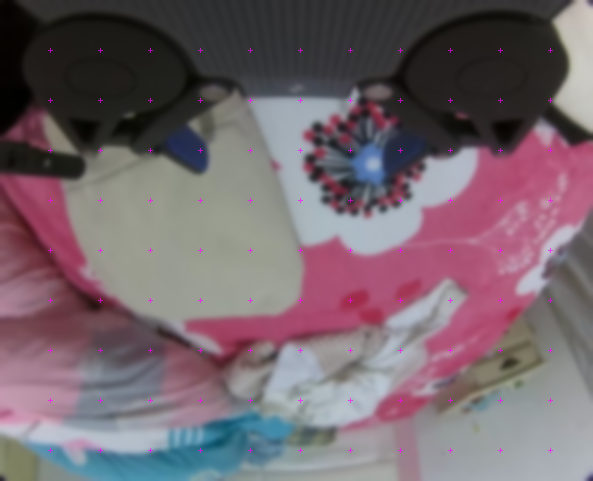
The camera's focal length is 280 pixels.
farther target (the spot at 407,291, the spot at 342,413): spot at 342,413
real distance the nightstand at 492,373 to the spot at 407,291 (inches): 39.2
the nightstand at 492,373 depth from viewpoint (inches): 34.5
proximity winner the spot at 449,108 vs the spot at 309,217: spot at 449,108
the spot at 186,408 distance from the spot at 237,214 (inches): 14.5
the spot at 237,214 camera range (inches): 9.0
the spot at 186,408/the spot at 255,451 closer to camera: spot at 186,408
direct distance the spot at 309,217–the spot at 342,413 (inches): 18.5
